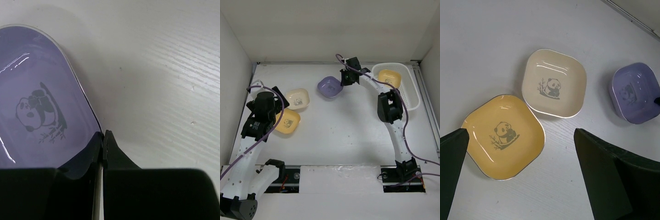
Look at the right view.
Q: sideways move needed to align with the cream plate at (554,82), in cm? Digits only. Count left as positive.
A: -6.7
Q: sideways move needed to align with the yellow-orange plate at (503,137), in cm? Digits only. Use signs: + is left.
A: +4.2
Q: sideways move needed to align with the purple plate at (636,94), in cm? Digits only. Positive means left.
A: -28.8
Q: How far forward is the yellow-orange plate at (503,137), measured from the fingertips along where the gripper points, in cm? Digits only.
A: 10.6
Q: What is the remaining forward travel for the fingers to reach the purple plate at (636,94), in cm? Digits only.
A: 24.4
